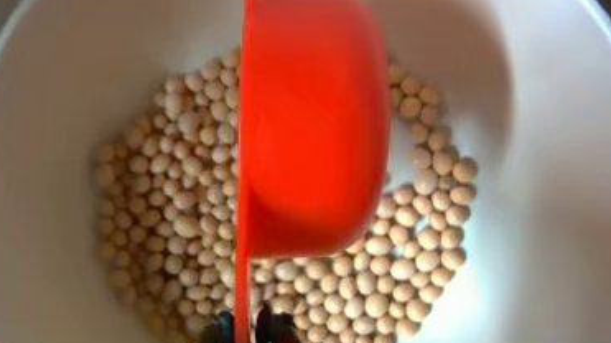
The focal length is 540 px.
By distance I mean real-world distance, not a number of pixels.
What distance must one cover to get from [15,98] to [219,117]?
0.230 feet

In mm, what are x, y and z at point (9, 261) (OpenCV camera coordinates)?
(-92, 28, 156)

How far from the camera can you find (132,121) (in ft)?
0.627

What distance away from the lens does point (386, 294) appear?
18.7 cm

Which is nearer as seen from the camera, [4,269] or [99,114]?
[4,269]

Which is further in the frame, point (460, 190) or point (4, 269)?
point (460, 190)

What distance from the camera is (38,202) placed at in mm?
167

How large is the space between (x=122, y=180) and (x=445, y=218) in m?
0.115

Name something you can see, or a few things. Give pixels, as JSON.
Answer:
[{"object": "red scoop", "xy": [310, 111]}, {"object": "white bowl", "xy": [537, 94]}]

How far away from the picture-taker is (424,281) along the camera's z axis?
186 mm

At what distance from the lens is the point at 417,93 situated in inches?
7.16

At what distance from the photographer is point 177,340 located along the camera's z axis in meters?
0.191

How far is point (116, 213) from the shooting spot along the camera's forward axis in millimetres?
193

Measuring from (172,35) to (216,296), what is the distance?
9.3 cm

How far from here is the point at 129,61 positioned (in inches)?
6.90

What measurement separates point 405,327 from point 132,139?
116 millimetres

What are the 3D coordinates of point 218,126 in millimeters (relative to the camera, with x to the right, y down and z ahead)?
(-32, -17, 194)
